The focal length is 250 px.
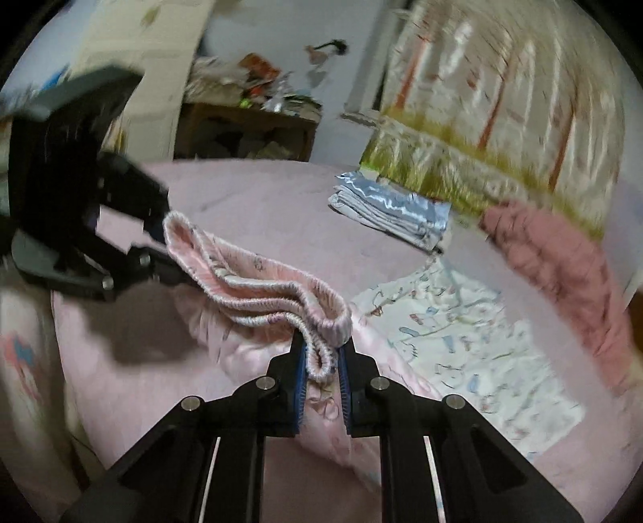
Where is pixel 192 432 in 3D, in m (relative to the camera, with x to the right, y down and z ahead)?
(-0.036, 0.045, 0.051)

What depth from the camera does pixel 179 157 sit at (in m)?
1.11

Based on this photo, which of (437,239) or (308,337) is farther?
(437,239)

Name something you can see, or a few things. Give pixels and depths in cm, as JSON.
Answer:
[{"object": "pants", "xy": [257, 286], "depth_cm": 12.9}, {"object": "tree-printed curtain", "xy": [502, 113], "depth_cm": 82.9}]

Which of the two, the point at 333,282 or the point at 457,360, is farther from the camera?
the point at 333,282

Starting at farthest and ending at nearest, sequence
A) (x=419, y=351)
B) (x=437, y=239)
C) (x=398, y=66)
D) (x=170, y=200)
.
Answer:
(x=398, y=66) → (x=437, y=239) → (x=170, y=200) → (x=419, y=351)

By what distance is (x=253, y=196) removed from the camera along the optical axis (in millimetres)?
538

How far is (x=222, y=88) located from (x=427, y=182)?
1.21 meters

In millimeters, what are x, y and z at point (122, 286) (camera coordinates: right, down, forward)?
(-106, 8, 100)

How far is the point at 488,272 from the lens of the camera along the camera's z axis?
59.6 centimetres

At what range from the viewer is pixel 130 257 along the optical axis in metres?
0.11

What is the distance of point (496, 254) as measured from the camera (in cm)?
80.9

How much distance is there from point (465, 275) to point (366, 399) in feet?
1.73

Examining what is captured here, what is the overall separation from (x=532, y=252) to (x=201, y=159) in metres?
1.78

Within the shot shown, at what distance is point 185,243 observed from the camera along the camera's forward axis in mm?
145

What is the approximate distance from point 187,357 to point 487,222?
1.17 metres

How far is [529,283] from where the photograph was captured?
2.255 ft

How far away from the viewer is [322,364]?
0.11 metres
